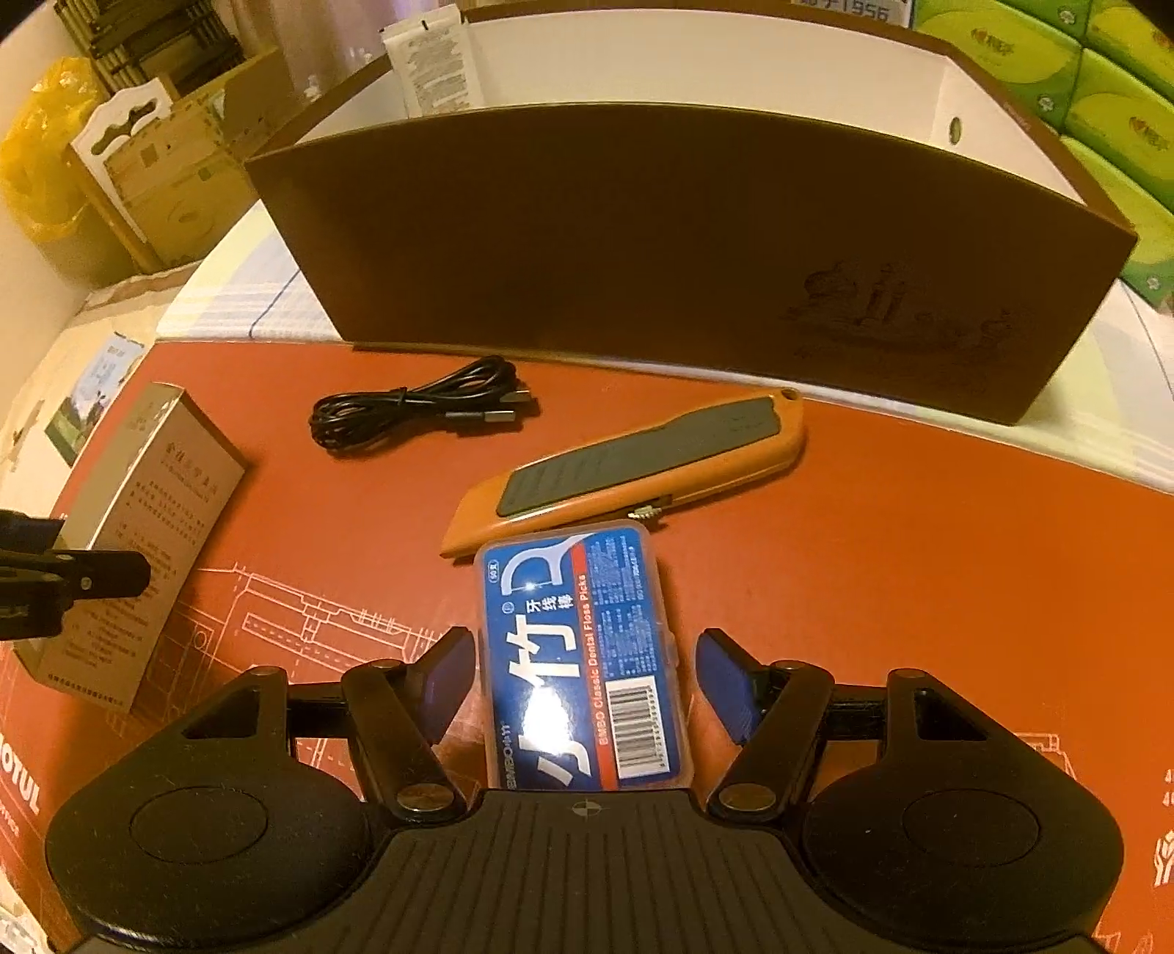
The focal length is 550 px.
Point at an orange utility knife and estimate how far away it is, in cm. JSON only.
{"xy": [632, 470], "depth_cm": 19.0}
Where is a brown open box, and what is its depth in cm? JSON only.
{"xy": [697, 241], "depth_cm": 16.7}
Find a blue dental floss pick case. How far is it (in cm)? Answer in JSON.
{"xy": [582, 660], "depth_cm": 14.6}
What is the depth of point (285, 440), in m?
0.24
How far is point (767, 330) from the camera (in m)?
0.20
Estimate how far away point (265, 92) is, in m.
0.70
